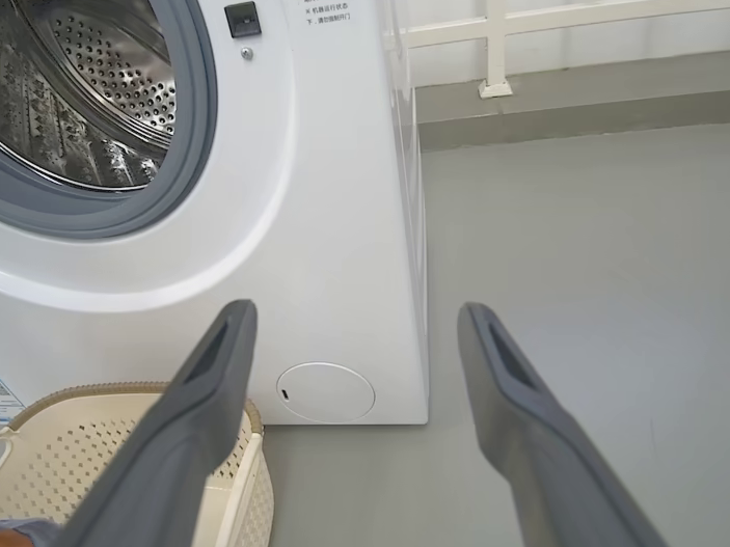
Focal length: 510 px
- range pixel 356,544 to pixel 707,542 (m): 0.298
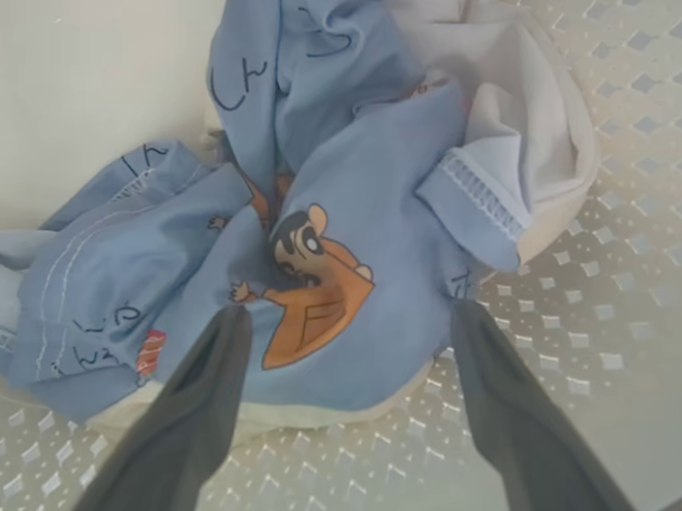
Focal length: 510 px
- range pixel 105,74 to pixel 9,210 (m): 0.055
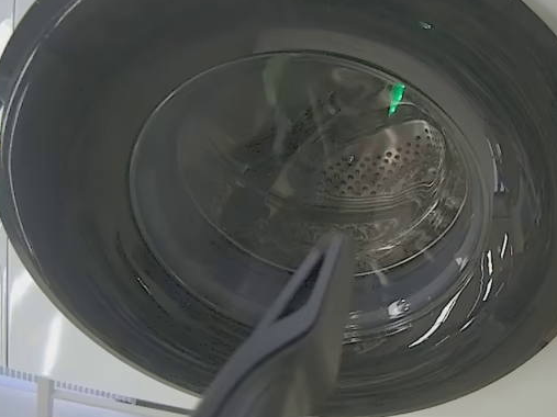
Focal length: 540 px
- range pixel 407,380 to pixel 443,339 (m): 0.057
